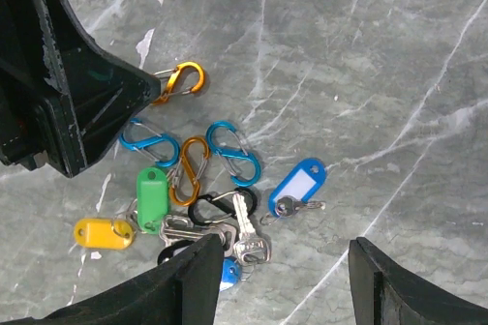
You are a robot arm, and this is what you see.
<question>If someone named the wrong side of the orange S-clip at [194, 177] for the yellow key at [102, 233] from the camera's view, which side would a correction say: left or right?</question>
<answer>left</answer>
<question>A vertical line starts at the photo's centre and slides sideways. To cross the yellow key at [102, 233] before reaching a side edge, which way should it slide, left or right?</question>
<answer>left</answer>
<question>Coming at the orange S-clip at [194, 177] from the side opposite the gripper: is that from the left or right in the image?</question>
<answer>left</answer>
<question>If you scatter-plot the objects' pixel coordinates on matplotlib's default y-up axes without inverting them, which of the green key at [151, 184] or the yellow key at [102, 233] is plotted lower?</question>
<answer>the green key</answer>
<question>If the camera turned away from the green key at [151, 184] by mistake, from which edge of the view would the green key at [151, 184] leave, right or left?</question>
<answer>left</answer>
